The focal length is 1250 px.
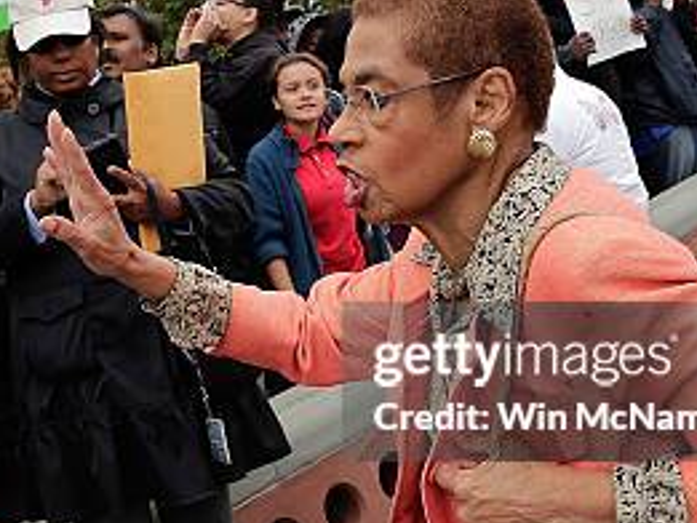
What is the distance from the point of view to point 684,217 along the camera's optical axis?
6.79 metres

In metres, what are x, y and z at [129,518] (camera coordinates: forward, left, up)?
(3.25, 0.57, -0.67)

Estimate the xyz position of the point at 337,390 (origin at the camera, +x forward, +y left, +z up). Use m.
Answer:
(4.34, 0.04, -0.44)

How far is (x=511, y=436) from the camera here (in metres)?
1.79

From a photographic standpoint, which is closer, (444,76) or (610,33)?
(444,76)

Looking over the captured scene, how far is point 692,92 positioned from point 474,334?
6.31 m

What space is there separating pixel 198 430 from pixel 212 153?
0.81 meters

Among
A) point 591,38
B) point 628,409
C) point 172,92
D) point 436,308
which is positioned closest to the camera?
point 628,409

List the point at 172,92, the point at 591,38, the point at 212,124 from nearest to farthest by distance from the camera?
the point at 172,92 < the point at 212,124 < the point at 591,38

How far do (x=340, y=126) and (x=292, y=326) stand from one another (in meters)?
0.46

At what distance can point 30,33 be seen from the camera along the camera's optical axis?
3.25 meters

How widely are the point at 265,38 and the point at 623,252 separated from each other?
3991 mm

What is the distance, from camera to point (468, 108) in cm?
189

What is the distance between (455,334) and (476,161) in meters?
0.27

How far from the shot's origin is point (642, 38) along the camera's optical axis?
6928mm

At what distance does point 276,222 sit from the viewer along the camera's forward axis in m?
4.63

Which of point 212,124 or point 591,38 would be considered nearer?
point 212,124

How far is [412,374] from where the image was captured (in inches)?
79.8

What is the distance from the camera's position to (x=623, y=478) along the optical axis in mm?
1653

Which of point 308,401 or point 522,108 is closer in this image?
point 522,108

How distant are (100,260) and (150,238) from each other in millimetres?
647

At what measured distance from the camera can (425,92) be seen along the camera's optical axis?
1.89 meters

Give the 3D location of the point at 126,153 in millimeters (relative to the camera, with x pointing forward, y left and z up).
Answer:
(3263, 586, 286)
